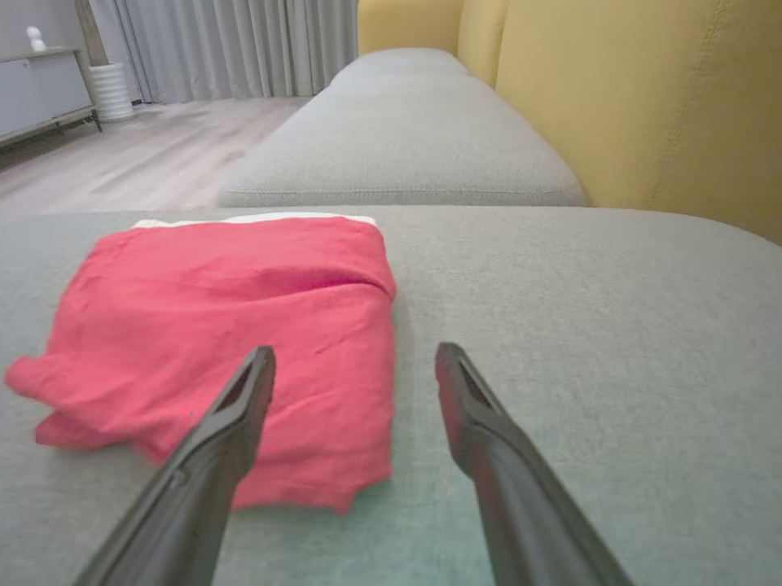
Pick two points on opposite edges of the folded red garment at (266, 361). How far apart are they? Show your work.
Real size ≈ 16.6 cm
Edges: (40, 355), (393, 365)
Apparent size = √((393 − 40)² + (365 − 355)²) = 353 px
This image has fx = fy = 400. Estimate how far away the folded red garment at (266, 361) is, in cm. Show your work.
Distance = focal length × real size ÷ apparent size = 400 × 16.6 ÷ 353 = 18.8 cm
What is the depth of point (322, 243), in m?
0.22
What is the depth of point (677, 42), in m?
0.42
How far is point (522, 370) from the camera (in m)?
0.21
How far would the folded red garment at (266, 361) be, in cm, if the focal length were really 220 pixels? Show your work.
Distance = focal length × real size ÷ apparent size = 220 × 16.6 ÷ 353 = 10.3 cm
